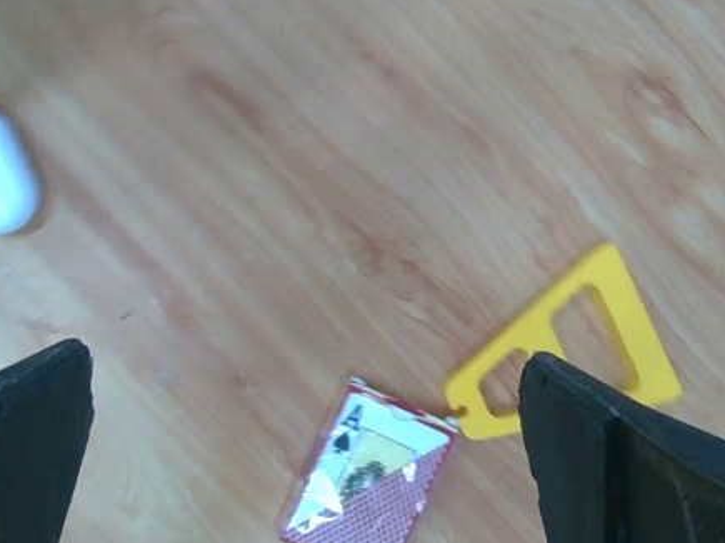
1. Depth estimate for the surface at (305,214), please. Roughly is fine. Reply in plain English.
Looks like 40cm.
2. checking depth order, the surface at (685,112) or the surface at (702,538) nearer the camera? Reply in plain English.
Looks like the surface at (702,538).
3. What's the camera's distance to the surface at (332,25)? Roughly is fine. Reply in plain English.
41cm.
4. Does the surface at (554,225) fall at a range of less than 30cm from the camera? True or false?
false
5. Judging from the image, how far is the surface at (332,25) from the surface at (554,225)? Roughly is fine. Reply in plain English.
roughly 17cm
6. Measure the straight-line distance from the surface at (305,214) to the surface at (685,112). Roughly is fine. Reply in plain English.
That's roughly 24cm.
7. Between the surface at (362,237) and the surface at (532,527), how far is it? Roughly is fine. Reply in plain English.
Roughly 19cm.
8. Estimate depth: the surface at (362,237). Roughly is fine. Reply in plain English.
Maybe 41cm.
